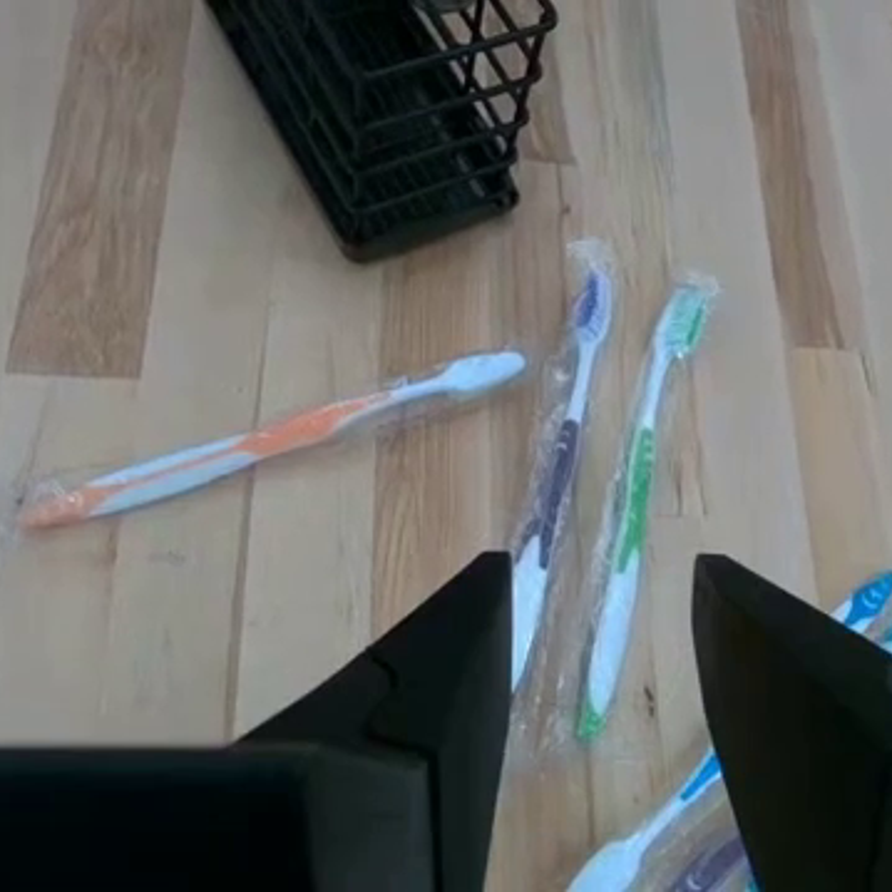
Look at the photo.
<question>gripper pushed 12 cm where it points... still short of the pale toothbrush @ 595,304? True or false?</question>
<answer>True.</answer>
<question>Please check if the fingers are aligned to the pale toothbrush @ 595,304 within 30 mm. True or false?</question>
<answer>True.</answer>
